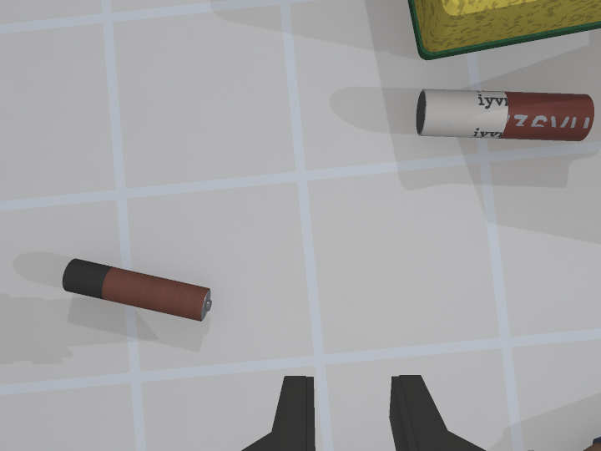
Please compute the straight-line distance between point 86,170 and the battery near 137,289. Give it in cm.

4.5 centimetres

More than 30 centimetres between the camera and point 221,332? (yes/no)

no

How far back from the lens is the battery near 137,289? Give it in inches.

6.1 inches

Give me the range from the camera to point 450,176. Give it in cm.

16.6 centimetres

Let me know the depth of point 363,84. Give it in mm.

168 millimetres

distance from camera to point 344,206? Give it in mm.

166 millimetres

